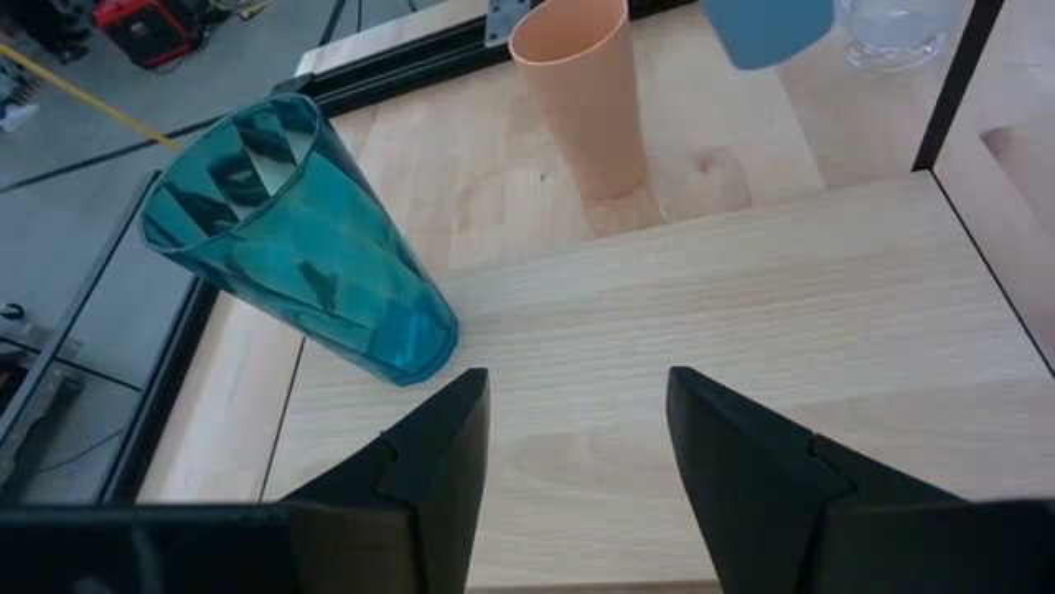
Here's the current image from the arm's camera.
### I'm about to grab the teal tumbler. How wide is it?
0.074 meters.

### distance from camera to the orange cup?
0.321 meters.

